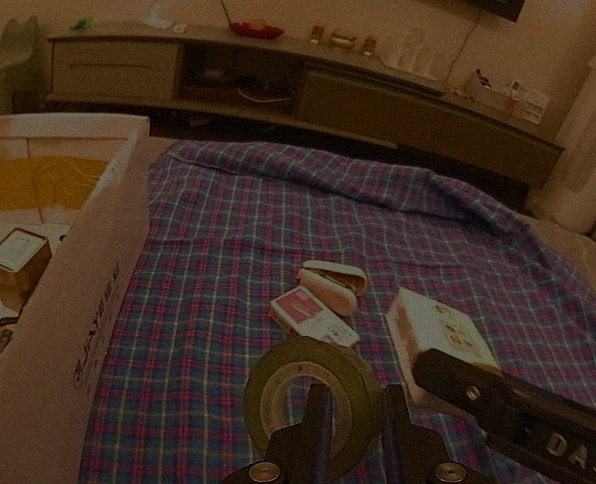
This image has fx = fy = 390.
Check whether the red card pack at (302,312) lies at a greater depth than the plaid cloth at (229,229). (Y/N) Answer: N
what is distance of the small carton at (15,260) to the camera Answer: 25.0cm
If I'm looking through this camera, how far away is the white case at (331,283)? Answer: 33.1cm
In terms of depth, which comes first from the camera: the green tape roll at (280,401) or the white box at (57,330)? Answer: the green tape roll
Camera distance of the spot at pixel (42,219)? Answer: 35.5cm
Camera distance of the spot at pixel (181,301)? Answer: 31.8cm
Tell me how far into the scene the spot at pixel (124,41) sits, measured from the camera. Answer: 131.1cm
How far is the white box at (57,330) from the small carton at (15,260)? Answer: 13.3cm
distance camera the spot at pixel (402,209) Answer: 49.6cm
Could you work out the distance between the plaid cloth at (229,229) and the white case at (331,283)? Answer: 13.4cm
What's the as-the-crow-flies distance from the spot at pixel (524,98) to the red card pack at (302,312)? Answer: 182.0cm
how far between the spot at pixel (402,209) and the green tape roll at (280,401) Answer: 40.4cm
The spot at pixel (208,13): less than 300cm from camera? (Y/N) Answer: Y
